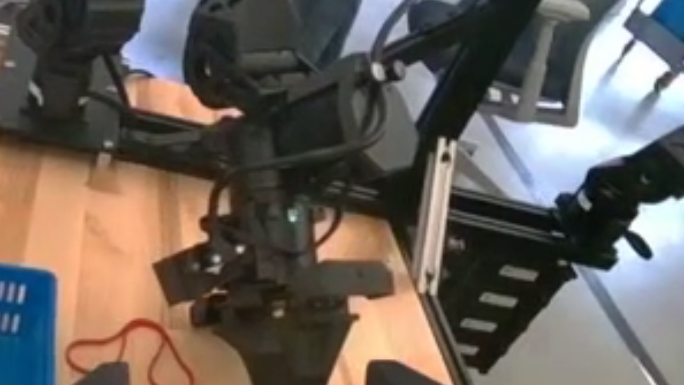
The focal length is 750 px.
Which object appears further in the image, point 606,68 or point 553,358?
point 606,68

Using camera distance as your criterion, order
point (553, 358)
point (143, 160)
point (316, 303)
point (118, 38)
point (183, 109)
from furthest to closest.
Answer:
point (553, 358), point (183, 109), point (143, 160), point (118, 38), point (316, 303)

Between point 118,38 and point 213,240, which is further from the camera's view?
point 118,38

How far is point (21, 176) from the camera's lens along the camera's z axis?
0.625 meters

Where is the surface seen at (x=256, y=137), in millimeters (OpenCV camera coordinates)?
(-58, -37, 504)

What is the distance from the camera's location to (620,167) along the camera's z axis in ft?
2.856

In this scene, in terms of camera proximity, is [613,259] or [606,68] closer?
[613,259]

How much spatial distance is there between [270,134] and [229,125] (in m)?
0.041

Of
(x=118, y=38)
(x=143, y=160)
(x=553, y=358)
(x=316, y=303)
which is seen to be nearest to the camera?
(x=316, y=303)

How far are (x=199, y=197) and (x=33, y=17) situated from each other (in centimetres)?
22.2

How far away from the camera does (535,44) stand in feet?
8.202

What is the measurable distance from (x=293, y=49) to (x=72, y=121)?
0.265m

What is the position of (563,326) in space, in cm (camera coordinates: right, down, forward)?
(69.6, 43.8, 256.6)

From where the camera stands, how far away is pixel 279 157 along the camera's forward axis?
0.494 metres

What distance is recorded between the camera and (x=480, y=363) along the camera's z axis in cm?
96.6

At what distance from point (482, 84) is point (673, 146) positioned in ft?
0.767

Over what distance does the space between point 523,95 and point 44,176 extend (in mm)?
2067

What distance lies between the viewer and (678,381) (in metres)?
2.569

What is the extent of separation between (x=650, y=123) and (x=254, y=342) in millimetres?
4089

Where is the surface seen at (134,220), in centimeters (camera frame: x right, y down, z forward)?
(-18.4, 2.4, 64.4)

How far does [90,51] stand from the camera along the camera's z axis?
63.7cm

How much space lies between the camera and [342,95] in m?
0.469

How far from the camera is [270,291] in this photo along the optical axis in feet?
1.611
